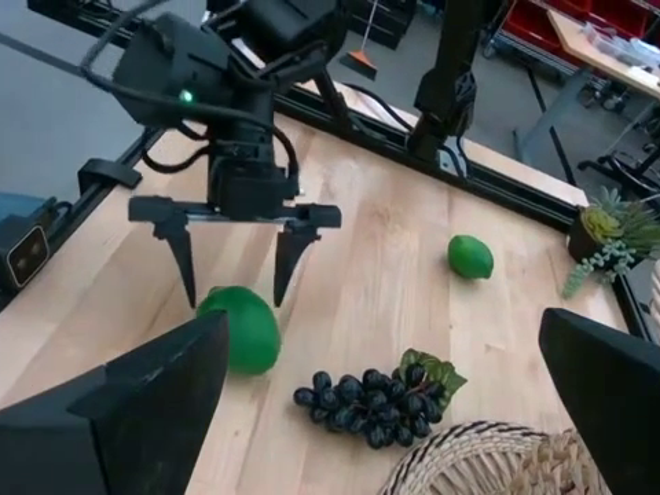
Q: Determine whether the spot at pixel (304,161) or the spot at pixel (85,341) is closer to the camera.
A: The spot at pixel (85,341)
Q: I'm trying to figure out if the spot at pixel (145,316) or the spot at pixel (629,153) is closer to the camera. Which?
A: The spot at pixel (145,316)
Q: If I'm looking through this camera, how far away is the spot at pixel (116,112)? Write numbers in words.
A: One hundred seventy-six centimetres
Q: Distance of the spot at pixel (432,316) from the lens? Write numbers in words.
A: Fifty-two centimetres
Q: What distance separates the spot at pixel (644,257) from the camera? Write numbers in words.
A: Sixty-seven centimetres
